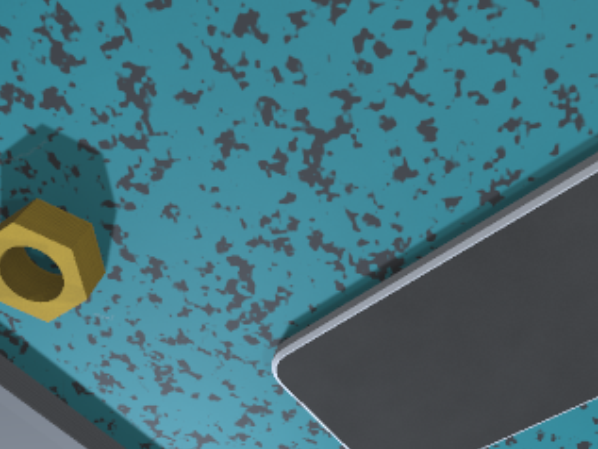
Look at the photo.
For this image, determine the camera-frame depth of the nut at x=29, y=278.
Somewhere near 0.243 m.
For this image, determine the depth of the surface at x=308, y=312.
Somewhere near 0.242 m.
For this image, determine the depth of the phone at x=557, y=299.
Somewhere near 0.217 m.
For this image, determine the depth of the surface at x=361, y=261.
Somewhere near 0.230 m.
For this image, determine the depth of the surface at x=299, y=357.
Somewhere near 0.242 m.
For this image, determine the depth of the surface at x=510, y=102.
Somewhere near 0.200 m.
